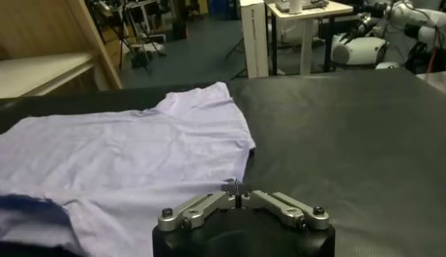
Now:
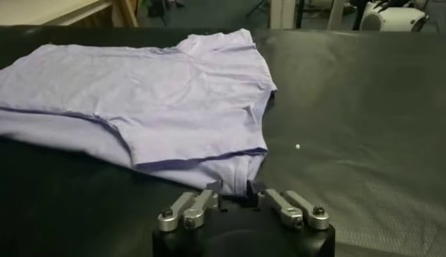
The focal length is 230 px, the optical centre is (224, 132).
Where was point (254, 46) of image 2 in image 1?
[231, 100]
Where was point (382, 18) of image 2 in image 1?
[350, 48]
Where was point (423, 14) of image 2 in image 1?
[384, 41]
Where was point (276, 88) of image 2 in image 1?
[254, 145]
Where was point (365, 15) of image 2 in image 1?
[333, 46]
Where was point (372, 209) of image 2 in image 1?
out of view
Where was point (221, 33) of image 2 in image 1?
[198, 89]
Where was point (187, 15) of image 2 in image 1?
[170, 63]
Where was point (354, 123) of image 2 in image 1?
[335, 173]
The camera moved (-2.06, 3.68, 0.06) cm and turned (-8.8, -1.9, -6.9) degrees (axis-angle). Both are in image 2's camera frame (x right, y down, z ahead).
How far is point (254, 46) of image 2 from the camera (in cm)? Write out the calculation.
Match in image 1: (231, 100)
Lens distortion: small
Corrected for the turn = (231, 100) rotated by (8.8, 1.9, 6.9) degrees = (245, 64)
Disparity in y = 64 - 46 = 18 px
Pixels from centre = 64 - 132 = -68 px
Depth = (focal length × move down - pixels from centre × move ahead) / disparity = (230 × 3.68 - (-68) × 0.06) / 18 = (846.4 - (-4.08)) / 18 = 850.48 / 18 = 47.2 cm
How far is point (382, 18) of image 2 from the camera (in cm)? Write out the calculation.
Match in image 1: (350, 48)
Lens distortion: small
Corrected for the turn = (350, 48) rotated by (8.8, 1.9, 6.9) degrees = (381, 21)
Disparity in y = 21 - 18 = 3 px, too small to triangulate
Depth ≈ 215.0 cm
